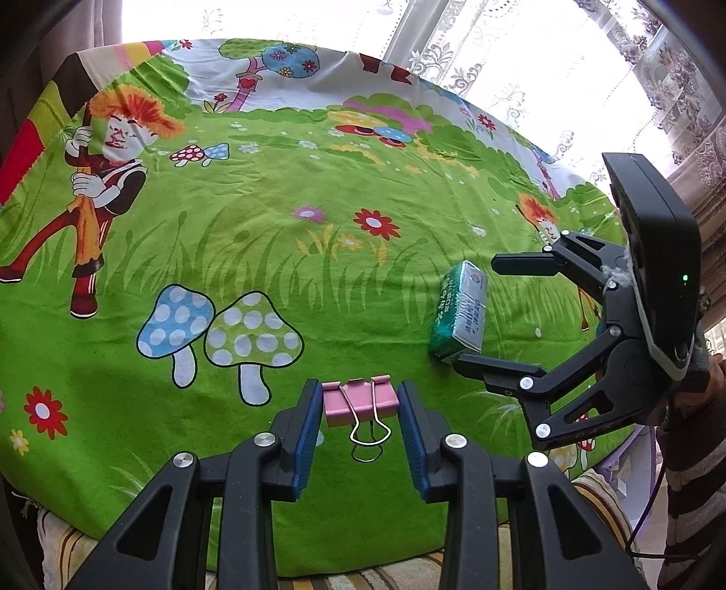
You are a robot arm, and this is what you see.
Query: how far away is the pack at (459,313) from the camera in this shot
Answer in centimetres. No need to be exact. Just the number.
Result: 17
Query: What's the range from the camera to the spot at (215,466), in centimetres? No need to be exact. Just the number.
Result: 7
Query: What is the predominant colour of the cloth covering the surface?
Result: The cloth is predominantly green.
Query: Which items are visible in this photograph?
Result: Visible items include a pink binder clip, a small green and white pack, two black grippers, a cartoon-printed cloth and patterned curtains.
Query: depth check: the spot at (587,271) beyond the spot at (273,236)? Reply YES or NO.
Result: NO
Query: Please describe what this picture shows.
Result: The picture shows a gripper holding a pink binder clip above a cartoon-printed cloth, while a second black gripper, at the right, is positioned beside a small green and white pack.
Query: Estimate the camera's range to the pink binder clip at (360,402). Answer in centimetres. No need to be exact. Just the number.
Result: 11
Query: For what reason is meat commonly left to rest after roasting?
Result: Resting allows the juices to redistribute, so that less liquid is lost when the meat is carved.
